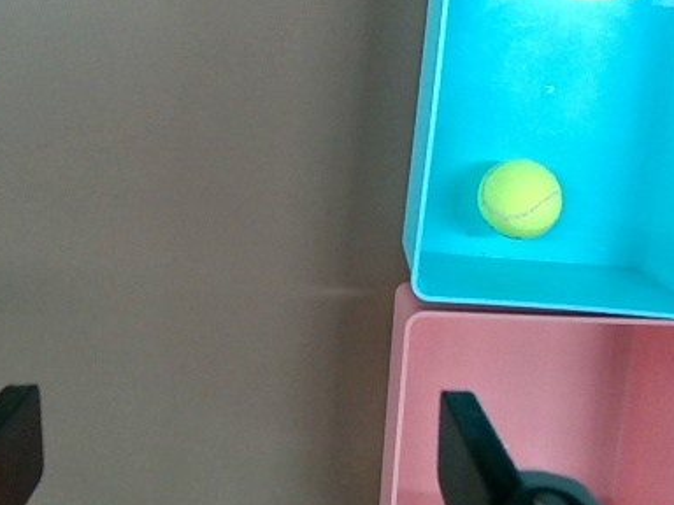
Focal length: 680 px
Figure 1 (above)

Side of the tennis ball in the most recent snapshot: right.
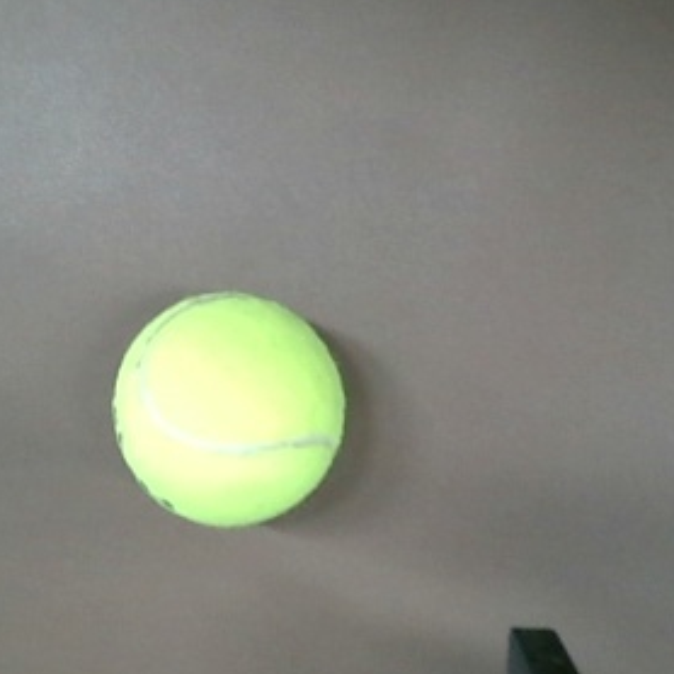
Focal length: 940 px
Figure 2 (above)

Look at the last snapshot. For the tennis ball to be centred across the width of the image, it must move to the right.
